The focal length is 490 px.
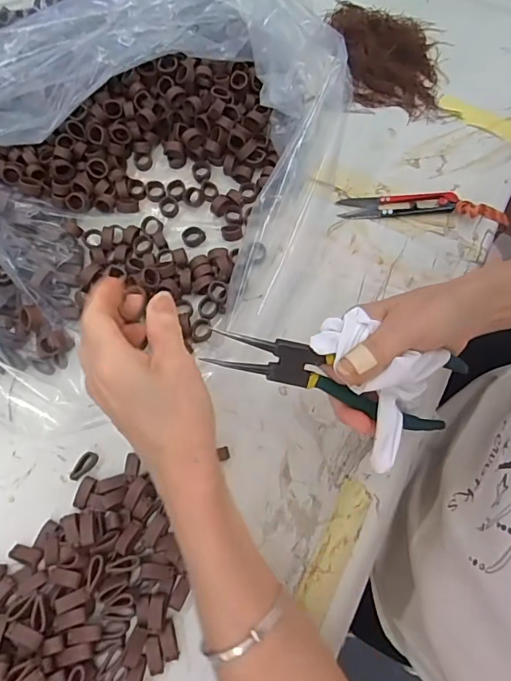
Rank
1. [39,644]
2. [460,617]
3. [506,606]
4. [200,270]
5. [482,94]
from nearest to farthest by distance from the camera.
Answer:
[506,606], [460,617], [39,644], [200,270], [482,94]

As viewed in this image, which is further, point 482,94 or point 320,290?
point 482,94

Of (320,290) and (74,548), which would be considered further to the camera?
(320,290)

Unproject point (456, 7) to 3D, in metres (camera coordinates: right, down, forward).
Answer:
(0.221, -0.365, 0.524)

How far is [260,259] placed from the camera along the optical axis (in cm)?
42.9

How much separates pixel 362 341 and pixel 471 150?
0.284 metres

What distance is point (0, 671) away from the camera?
31.6cm

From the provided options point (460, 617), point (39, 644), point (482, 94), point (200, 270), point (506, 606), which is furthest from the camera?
point (482, 94)

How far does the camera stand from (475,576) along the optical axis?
0.958ft

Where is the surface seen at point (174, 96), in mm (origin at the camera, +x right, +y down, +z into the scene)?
(-76, -230, 456)

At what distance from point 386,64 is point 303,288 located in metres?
0.259

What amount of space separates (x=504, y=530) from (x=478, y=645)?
0.202 feet

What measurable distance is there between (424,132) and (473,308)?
0.240 m

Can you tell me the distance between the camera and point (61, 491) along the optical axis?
1.229ft

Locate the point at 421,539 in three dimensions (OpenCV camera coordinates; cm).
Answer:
(13.4, 16.0, 39.8)

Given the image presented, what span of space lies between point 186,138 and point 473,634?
0.433 m

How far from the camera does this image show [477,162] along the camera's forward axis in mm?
463

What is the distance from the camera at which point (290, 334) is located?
414 mm

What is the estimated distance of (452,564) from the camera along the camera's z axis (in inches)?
12.71

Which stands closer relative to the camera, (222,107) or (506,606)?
(506,606)

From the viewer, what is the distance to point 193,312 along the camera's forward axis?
419 mm

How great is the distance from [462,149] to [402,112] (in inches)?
2.80

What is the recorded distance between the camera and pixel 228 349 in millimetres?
411
